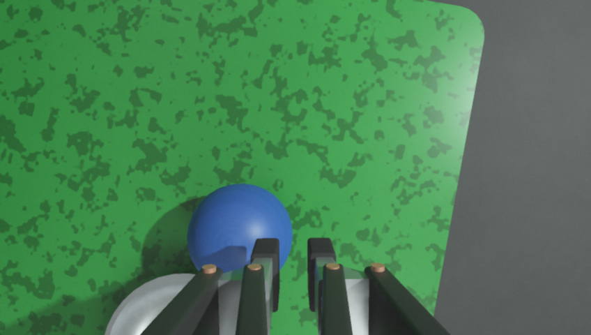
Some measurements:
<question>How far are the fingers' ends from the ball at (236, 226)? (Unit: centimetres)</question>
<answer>3.5 cm</answer>
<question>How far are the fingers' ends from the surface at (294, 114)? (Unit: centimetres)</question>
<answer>10.5 cm</answer>
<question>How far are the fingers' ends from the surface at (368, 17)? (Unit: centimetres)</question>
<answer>16.0 cm</answer>
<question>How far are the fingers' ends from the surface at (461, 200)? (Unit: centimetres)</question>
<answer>12.7 cm</answer>
